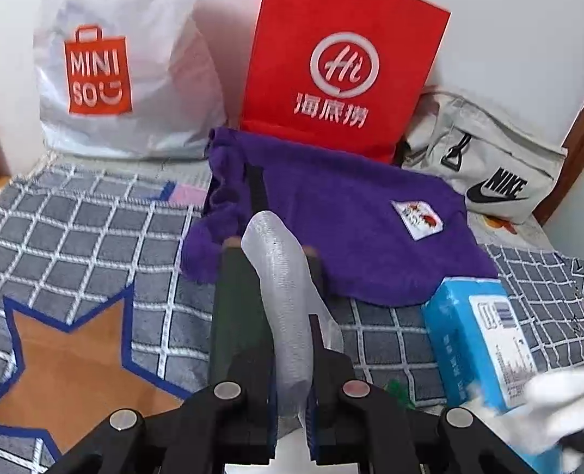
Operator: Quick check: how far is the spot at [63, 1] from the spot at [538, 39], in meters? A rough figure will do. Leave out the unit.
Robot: 0.73
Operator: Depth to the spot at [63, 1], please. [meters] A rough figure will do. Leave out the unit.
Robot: 0.21
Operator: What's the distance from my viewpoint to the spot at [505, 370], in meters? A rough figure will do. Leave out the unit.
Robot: 0.23
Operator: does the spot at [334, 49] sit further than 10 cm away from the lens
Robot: Yes
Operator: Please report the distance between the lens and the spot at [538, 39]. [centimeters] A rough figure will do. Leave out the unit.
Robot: 42
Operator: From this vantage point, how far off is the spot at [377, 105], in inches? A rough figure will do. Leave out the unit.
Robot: 16
